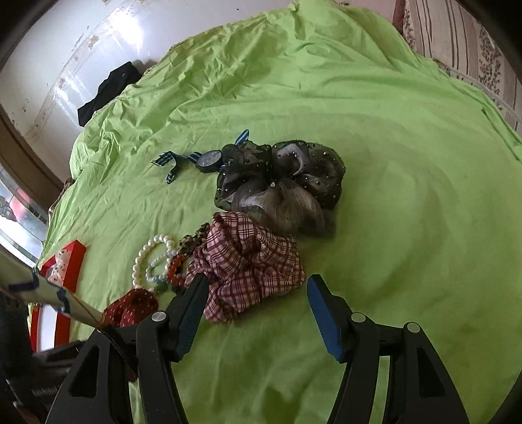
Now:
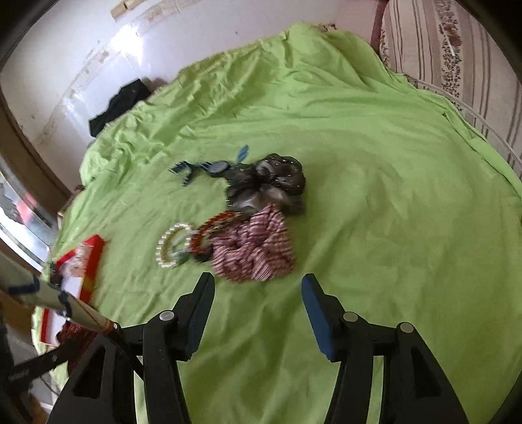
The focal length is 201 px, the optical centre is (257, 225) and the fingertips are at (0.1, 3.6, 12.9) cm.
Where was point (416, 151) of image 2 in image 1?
[464, 150]
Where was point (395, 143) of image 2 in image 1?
[438, 138]
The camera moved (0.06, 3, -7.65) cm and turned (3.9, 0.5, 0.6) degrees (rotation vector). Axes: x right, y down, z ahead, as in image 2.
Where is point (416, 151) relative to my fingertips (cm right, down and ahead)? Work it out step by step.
In image 1: (464, 150)
Lens distortion: too large to triangulate
Depth by eye ≈ 19.6 cm
Right of the camera ≈ 21.7 cm
Down from the camera ≈ -10.1 cm
Offset = (right, down, depth) - fingertips = (21.7, -10.1, 19.6) - (0.1, 3.6, 12.9) = (21.6, -13.7, 6.7) cm
Is that point where the fingertips would close? no
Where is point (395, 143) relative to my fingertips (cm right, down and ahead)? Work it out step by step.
In image 1: (438, 138)
Lens distortion: too large to triangulate
Depth by eye ≈ 22.0 cm
Right of the camera ≈ 19.8 cm
Down from the camera ≈ -11.7 cm
Offset = (right, down, depth) - fingertips = (19.8, -11.7, 22.0) - (0.1, 3.6, 12.9) = (19.7, -15.3, 9.1) cm
Is that point where the fingertips would close? no
